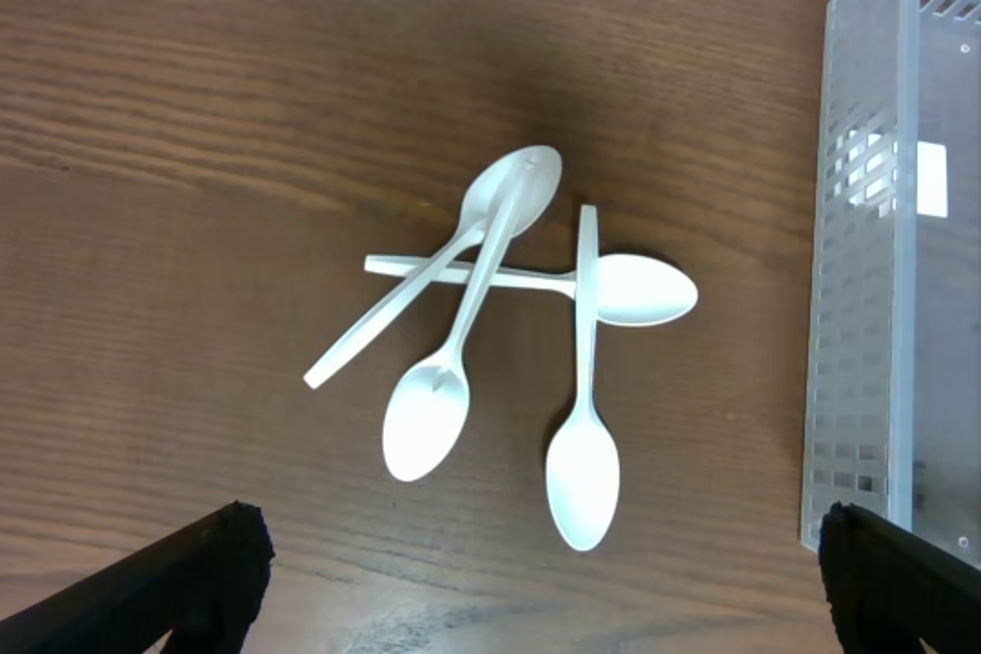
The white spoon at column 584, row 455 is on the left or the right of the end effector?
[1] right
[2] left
1
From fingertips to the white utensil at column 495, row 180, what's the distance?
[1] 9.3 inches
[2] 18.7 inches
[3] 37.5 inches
1
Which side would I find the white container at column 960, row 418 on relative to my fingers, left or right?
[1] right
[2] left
1
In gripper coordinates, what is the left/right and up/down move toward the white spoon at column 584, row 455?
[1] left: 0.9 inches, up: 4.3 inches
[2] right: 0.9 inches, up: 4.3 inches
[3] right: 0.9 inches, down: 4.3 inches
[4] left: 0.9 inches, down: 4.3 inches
3
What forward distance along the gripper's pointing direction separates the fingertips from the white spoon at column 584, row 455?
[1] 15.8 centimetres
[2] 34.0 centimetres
1
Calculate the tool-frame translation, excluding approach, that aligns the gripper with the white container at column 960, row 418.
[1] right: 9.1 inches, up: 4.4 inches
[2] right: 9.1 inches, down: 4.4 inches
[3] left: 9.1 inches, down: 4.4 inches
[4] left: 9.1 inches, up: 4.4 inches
2
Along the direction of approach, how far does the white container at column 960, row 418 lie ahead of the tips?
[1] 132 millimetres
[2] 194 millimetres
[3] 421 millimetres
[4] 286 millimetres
2
